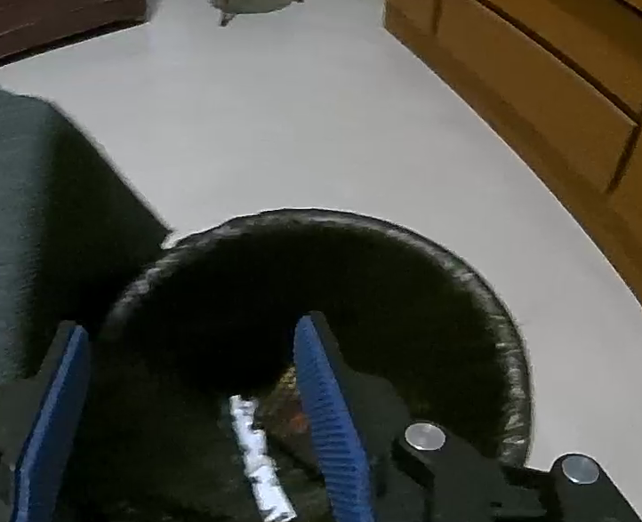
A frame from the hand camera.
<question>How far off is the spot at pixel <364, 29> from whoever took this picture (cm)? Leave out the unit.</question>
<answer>165.5</answer>
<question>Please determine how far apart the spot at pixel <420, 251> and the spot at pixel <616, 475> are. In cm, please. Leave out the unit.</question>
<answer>66.9</answer>
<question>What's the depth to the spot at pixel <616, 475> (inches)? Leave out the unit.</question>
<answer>28.3</answer>
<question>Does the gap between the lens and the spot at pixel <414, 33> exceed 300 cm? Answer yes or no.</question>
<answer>no</answer>
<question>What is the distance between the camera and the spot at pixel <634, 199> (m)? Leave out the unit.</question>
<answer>0.900</answer>
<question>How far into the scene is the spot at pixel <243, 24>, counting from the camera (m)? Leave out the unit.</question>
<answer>1.642</answer>
